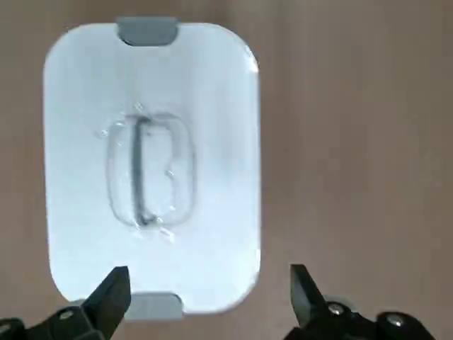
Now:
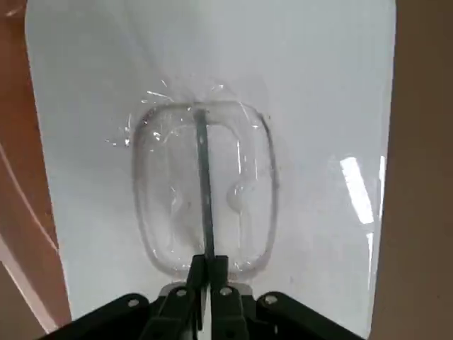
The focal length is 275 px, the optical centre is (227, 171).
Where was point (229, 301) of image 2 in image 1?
on the gripper
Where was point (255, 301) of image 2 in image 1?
on the gripper
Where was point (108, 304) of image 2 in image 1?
on the gripper
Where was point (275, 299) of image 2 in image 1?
on the gripper
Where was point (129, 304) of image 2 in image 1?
on the gripper
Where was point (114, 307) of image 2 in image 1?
on the gripper
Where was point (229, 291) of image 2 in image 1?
on the gripper
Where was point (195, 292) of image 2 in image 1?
on the gripper
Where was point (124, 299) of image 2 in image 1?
on the gripper
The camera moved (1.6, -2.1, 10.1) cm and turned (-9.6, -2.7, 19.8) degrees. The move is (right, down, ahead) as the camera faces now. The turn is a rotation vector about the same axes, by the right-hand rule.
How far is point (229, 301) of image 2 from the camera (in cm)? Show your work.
Same point in image 1: it moves with the camera, so can't triangulate
Depth ~ 10.1 cm
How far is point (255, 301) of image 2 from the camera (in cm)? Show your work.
Same point in image 1: it moves with the camera, so can't triangulate
Depth ~ 10.8 cm
